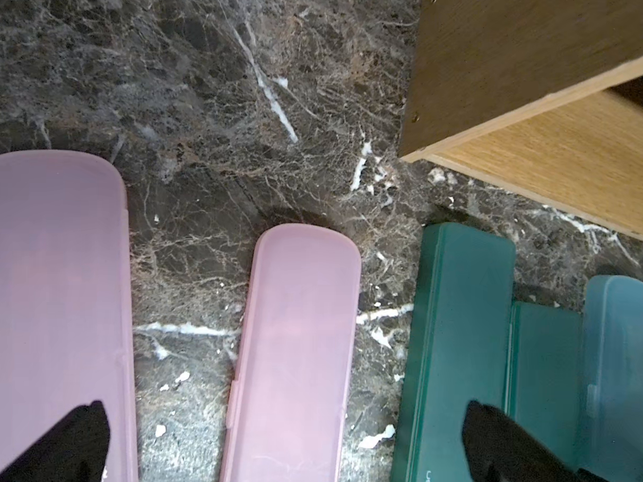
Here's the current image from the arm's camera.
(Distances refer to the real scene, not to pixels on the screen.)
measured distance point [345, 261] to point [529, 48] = 6 inches
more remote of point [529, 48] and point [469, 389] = point [469, 389]
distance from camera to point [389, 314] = 11 inches
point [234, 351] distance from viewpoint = 9 inches
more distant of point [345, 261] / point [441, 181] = point [441, 181]
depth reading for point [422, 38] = 11 inches
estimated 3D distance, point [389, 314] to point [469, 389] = 3 inches
